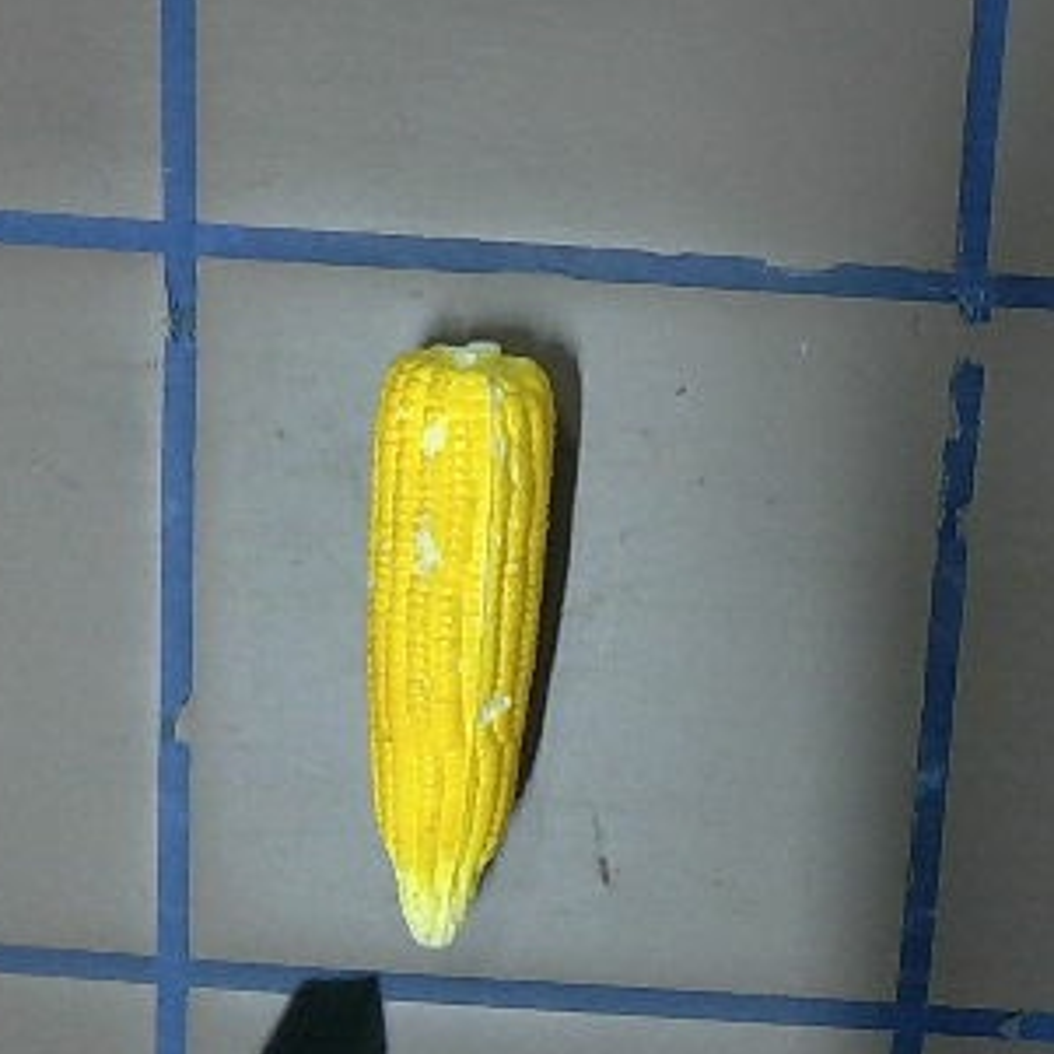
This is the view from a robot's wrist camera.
I'm about to grab the corn. How wide is it? Report lengths in millimeters. Answer in a sentence.
To grasp the corn, the gripper must open about 46 mm.
What's the overall length of the corn? Report lengths in millimeters. Answer in a sentence.
From one end to the other, the corn is roughly 178 mm.
In this picture, how far from the camera is the corn? Report lengths in millimeters. Answer in a sentence.
The z-distance from the camera to the corn is 449 mm.
